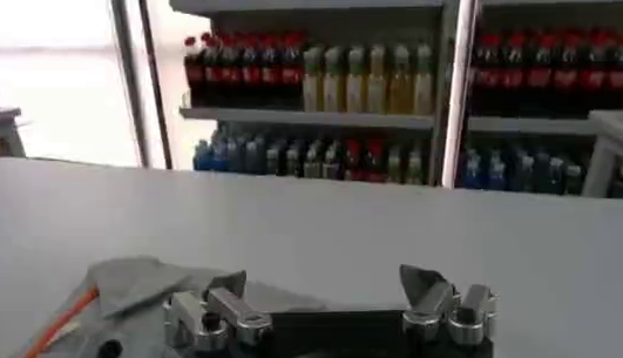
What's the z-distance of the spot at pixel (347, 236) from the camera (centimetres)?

It's about 42.3 centimetres away.

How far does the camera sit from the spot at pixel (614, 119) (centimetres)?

The spot at pixel (614, 119) sits about 91.0 centimetres away.

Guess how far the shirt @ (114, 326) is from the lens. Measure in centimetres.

That's 29.9 centimetres.

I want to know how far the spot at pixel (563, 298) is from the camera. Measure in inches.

Looks like 12.6 inches.

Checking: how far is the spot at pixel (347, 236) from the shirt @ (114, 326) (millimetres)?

Approximately 237 millimetres.

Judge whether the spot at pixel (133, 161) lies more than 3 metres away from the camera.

no

